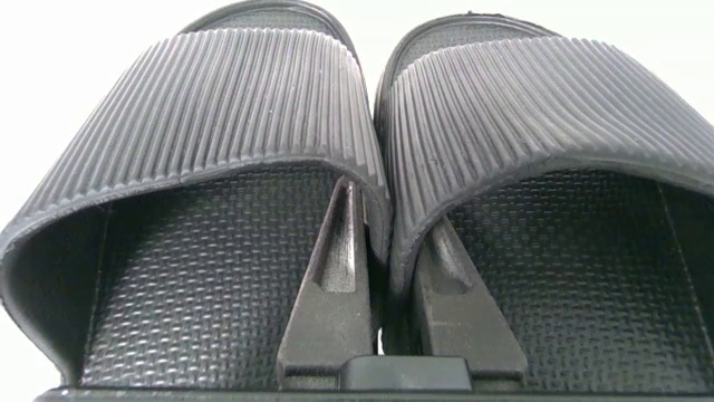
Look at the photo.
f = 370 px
<question>Which is farther from the spot the photo was taken from, the surface at column 21, row 185 or the surface at column 181, row 229?</question>
<answer>surface at column 21, row 185</answer>
<question>What is the depth value of the surface at column 180, row 247, in inches? A rough figure will do.</question>
<answer>4</answer>
<question>Measure how far the surface at column 19, row 191 and the surface at column 180, row 247 are from each other. [inches] A rough figure will do.</question>
<answer>8</answer>
<question>Tell me if the surface at column 275, row 228 is farther away than the surface at column 19, row 191. (yes/no)</question>
<answer>no</answer>
<question>I need to know if the surface at column 169, row 249 is closer than 10 in to the camera. (yes/no)</question>
<answer>yes</answer>
